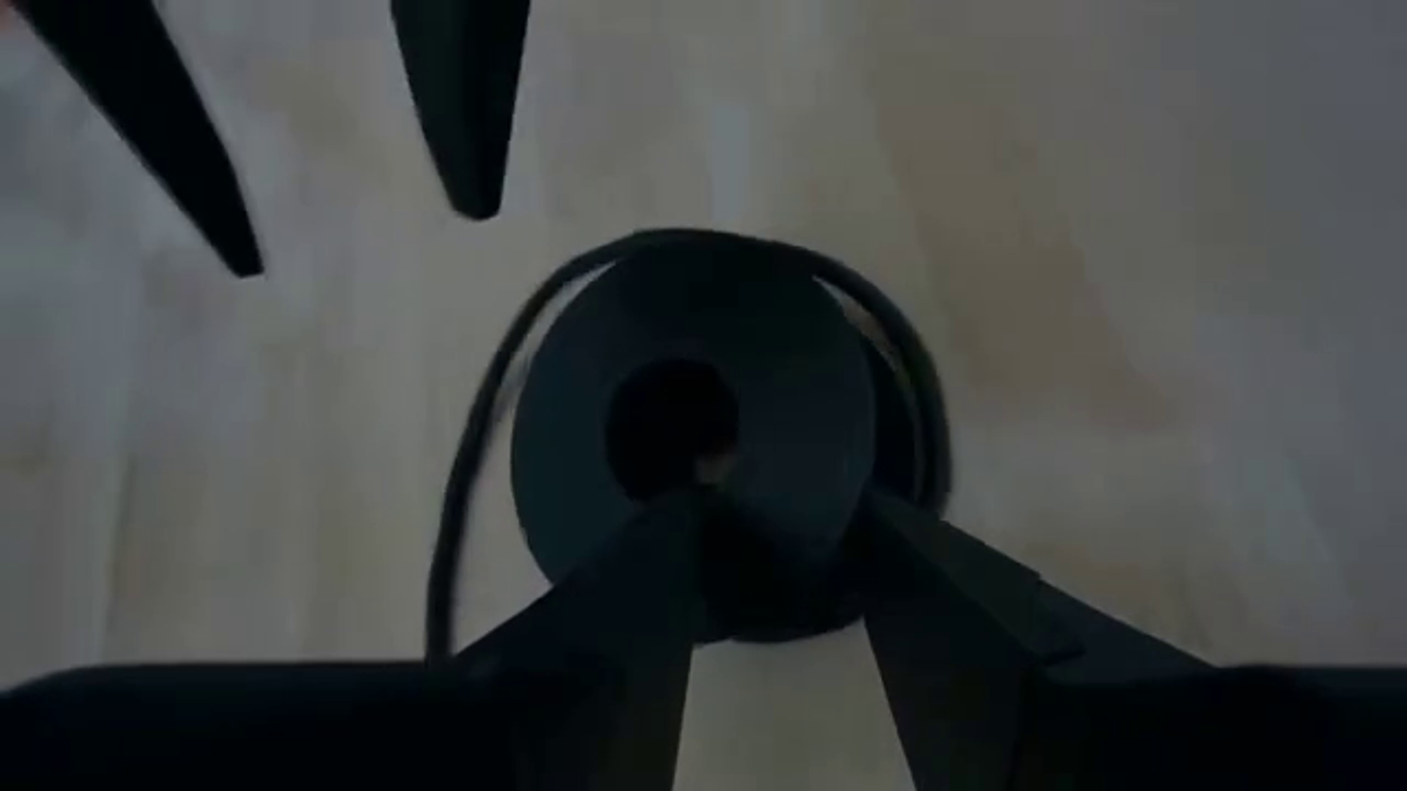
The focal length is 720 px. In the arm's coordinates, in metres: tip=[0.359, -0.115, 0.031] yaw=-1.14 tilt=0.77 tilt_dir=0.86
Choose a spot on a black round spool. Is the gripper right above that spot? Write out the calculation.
Black round spool: pixel (711, 381)
Spot straight below the gripper: (778, 520)
Error right in the image ≈ -0.012 m
Error up in the image ≈ 0.026 m
Image right, in the arm's axes = (cos(yaw), sin(yaw)) = (cos(-1.14), sin(-1.14)) = (0.418, -0.909)
Image up, in the arm's axes = (-sin(yaw), cos(yaw)) = (0.909, 0.418)
Move = error right × image right + error up × image up = -0.012 × (0.418, -0.909) + 0.026 × (0.909, 0.418) = (0.019, 0.022) m
Goal = tip + move = (0.359, -0.115) + (0.019, 0.022) = (0.378, -0.093) m
Length of the move = √(0.019² + 0.022²) = 0.029 m
Lined up (within 0.02 m)? 0.029 ≥ 0.02, so no
